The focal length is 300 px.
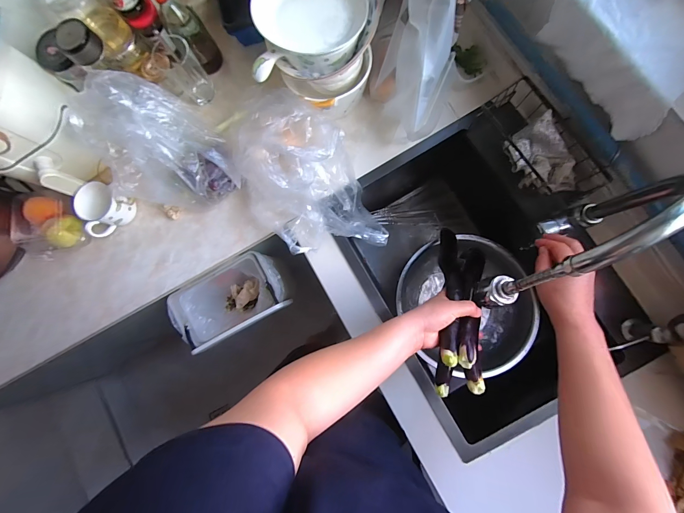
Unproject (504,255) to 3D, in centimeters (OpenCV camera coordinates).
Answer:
(36.7, -0.3, 68.1)

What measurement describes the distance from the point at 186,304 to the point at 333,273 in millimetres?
402

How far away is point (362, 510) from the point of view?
237 millimetres

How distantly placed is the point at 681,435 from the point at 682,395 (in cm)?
6.6

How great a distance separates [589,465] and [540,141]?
47.4 cm

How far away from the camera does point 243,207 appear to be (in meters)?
0.646

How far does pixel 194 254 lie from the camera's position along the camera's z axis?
2.109 feet

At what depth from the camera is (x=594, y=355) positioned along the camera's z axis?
37.2 cm

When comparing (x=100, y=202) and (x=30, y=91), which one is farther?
(x=100, y=202)

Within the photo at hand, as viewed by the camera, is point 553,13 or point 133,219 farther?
point 133,219

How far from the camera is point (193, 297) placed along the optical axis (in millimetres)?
763

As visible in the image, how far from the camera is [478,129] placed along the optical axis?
1.898ft

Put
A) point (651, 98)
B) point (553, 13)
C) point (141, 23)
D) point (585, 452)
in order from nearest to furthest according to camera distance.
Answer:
point (585, 452), point (651, 98), point (553, 13), point (141, 23)

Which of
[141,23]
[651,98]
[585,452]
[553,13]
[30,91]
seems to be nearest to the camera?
[585,452]

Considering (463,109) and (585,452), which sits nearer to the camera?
(585,452)

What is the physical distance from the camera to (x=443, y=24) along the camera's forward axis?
1.565 ft

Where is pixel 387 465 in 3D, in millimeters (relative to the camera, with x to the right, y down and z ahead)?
(53, 246, 356)

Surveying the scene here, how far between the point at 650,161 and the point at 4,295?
1.238 m

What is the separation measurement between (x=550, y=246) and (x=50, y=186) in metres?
0.884

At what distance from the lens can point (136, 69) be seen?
2.031 feet

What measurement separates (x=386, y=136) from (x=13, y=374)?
941mm

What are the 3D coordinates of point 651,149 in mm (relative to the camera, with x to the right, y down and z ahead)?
(462, -160, 449)

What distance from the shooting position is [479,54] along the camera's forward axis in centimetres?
60.6
